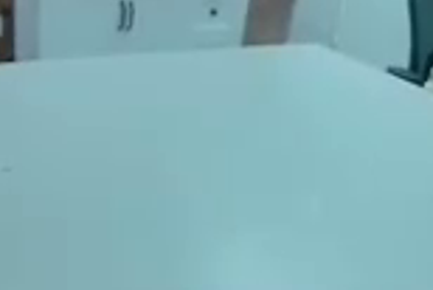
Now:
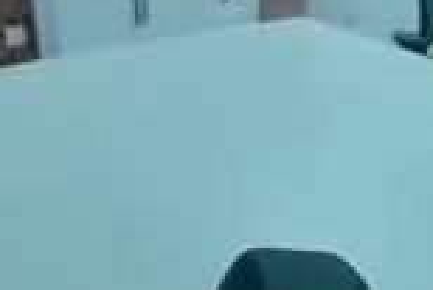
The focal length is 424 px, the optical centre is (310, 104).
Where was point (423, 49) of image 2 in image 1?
[421, 85]
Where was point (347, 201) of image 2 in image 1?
[418, 250]
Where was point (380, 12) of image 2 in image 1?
[366, 45]
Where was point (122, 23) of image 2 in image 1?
[106, 27]
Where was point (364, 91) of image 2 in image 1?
[400, 129]
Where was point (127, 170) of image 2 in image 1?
[173, 200]
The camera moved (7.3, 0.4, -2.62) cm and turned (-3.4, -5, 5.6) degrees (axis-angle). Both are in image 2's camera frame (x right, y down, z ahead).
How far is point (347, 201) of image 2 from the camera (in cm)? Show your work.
Same point in image 1: (418, 250)
Lens distortion: too large to triangulate
Estimated depth ~ 27.8 cm
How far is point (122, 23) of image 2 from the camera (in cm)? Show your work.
Same point in image 1: (106, 27)
Lens distortion: too large to triangulate
Estimated depth ~ 162.2 cm
